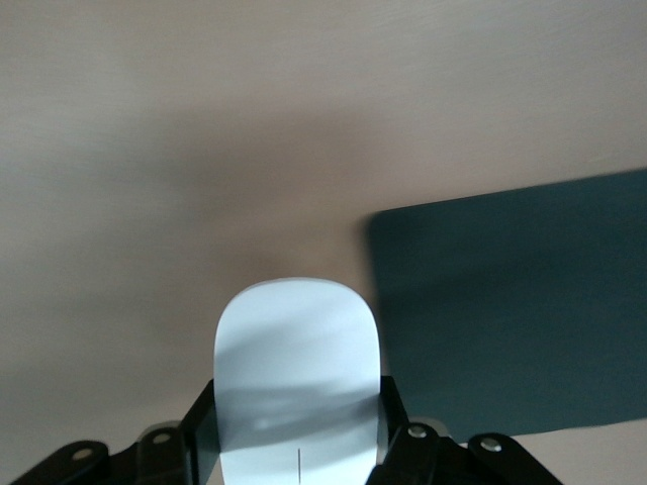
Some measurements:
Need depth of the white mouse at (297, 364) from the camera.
13.8 cm.
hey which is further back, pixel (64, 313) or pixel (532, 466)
Pixel (64, 313).
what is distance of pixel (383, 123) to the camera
17.6 cm.
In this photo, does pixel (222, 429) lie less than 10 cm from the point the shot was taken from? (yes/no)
No.
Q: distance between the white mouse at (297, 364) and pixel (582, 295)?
16.4 cm.
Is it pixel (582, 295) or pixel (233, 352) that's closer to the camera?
Pixel (233, 352).
